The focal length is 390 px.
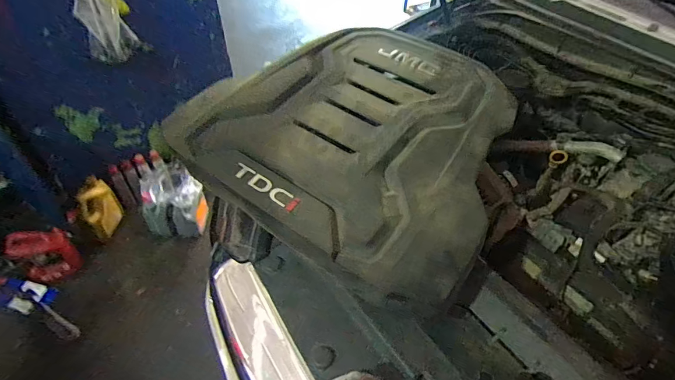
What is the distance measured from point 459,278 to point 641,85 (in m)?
0.749

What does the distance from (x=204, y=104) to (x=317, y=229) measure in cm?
35.2

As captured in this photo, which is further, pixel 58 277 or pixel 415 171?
pixel 58 277

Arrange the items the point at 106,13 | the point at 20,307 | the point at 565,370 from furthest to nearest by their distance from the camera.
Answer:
1. the point at 20,307
2. the point at 106,13
3. the point at 565,370

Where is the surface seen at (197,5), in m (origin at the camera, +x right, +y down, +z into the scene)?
(-0.680, -0.899, 1.908)

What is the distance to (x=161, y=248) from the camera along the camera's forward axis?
193.0cm

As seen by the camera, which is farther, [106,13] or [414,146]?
[106,13]

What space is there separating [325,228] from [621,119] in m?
0.876

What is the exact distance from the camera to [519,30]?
1072 millimetres

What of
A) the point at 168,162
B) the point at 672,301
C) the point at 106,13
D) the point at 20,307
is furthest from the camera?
the point at 168,162

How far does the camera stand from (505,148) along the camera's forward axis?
0.968 metres

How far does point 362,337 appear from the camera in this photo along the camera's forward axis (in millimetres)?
550

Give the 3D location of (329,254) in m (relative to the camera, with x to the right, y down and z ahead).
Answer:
(-0.011, 0.084, 0.512)

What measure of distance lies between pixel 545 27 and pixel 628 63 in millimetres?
217

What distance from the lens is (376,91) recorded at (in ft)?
2.343

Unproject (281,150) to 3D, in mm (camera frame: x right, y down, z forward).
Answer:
(-89, -62, 617)

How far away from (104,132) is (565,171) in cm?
180.8

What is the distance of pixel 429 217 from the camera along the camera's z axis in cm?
54.7

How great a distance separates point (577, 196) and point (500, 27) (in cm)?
60.4

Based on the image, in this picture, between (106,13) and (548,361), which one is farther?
(106,13)

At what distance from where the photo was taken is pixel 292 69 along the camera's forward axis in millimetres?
770

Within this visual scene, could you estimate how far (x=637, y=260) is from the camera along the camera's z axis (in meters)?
0.662

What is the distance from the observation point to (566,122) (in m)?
1.049
